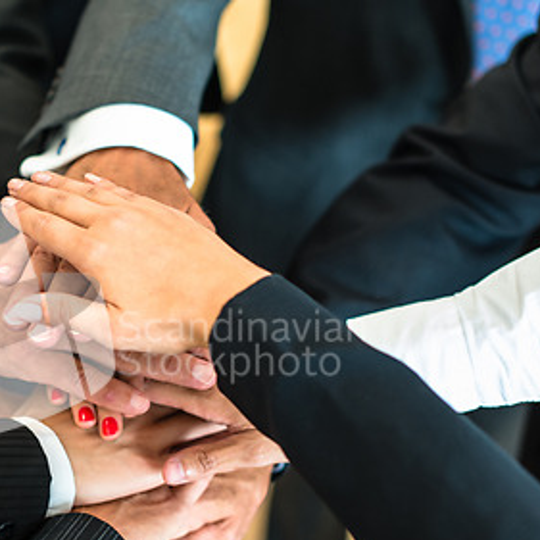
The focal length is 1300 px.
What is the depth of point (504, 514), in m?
0.551
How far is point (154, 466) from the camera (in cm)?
70.6
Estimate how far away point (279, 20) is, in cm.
90.8
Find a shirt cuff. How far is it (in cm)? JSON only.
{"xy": [120, 133], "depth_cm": 75.3}
